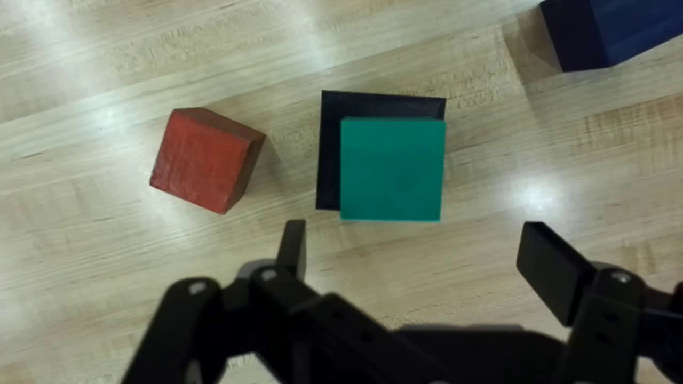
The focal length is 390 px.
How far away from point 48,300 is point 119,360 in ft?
0.248

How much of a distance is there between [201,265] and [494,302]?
0.770 feet

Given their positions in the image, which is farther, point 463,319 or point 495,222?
point 463,319

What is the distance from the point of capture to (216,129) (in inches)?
9.15

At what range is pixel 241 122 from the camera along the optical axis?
282 millimetres

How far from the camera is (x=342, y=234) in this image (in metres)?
0.301

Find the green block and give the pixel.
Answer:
(391, 169)

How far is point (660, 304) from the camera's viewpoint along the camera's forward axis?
0.365 ft

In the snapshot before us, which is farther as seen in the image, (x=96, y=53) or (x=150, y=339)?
(x=96, y=53)

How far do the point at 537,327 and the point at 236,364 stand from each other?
251mm

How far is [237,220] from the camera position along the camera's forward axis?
0.301 meters

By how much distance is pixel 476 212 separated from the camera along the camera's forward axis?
0.963ft

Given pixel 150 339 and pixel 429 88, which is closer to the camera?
pixel 150 339

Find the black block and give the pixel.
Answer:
(328, 160)

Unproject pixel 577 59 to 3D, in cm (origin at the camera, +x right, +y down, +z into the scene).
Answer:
(14.6, -8.3, 24.3)

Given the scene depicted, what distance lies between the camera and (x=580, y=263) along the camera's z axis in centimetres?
12.5

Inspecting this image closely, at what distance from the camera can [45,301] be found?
1.060 feet

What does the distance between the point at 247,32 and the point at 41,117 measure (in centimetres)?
16.5

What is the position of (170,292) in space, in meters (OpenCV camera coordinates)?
(-0.046, 0.026, 0.104)

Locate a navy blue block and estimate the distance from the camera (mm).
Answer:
(614, 32), 212 mm
